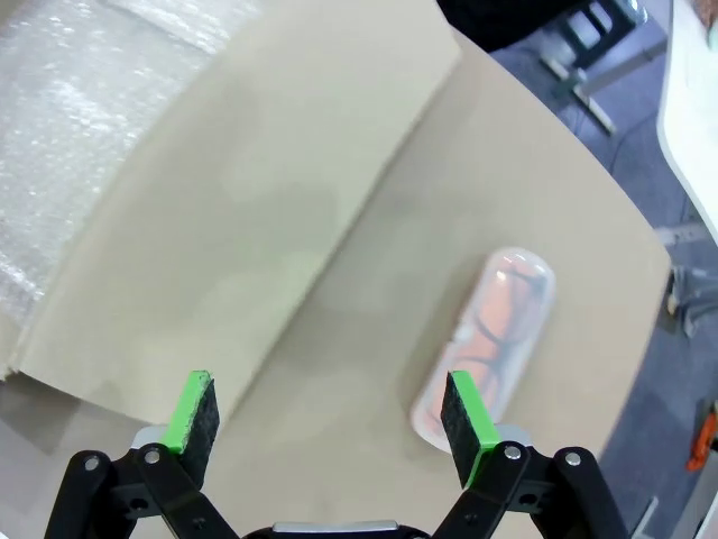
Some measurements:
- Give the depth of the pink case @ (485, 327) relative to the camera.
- 30.0 cm
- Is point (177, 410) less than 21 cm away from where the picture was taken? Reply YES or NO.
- YES
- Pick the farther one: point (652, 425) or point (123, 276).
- point (652, 425)
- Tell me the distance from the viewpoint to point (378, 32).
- 22.3 cm
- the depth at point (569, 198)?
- 33.7 cm
